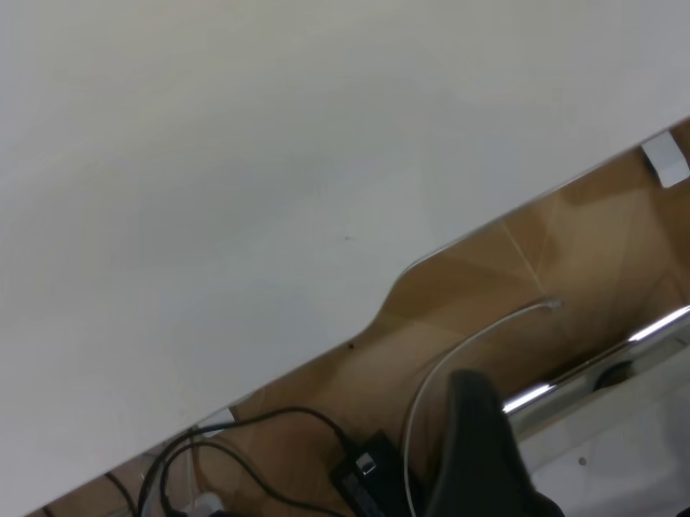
Measure the surface at (648, 88) to the surface at (611, 144), straight line. Report lengths in cm. No need to be exact. Answer: 5 cm
does the surface at (648, 88) exceed 18 cm in distance from the camera Answer: yes
How far does the surface at (463, 51) lie from the point of view of this shot? Report lengths in cm. No need to be exact. Answer: 46 cm
depth from camera for the surface at (332, 106)
Report lengths in cm. No need to be exact. Answer: 46 cm
How far away from the viewer does the surface at (86, 223) sit? Report lengths in cm. No need to be exact. Answer: 44 cm
Next, the distance between the surface at (86, 223) and the surface at (1, 449). Report lengths in cm. No need to be exact. Answer: 15 cm
